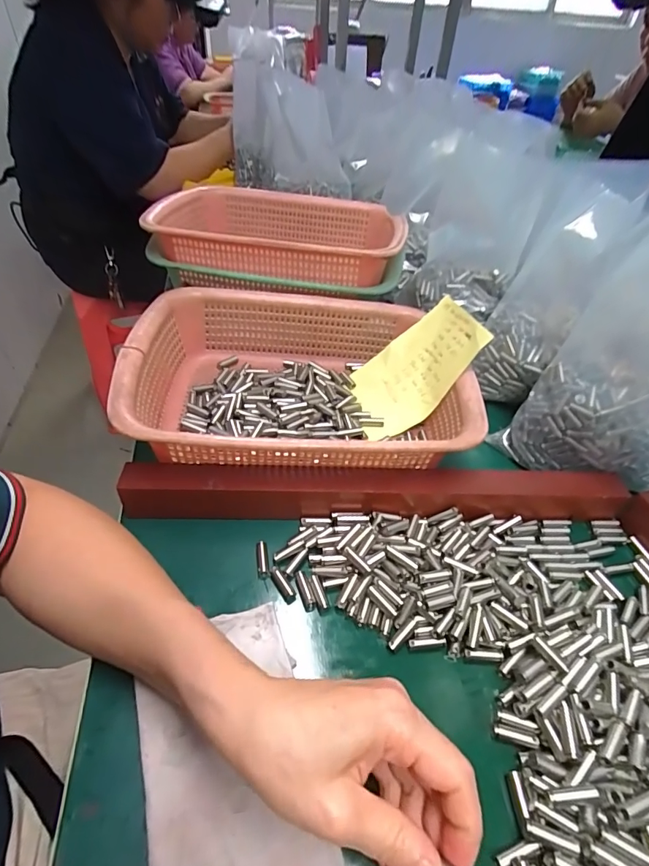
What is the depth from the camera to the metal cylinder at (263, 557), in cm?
31.9
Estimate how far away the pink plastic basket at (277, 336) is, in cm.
40.1
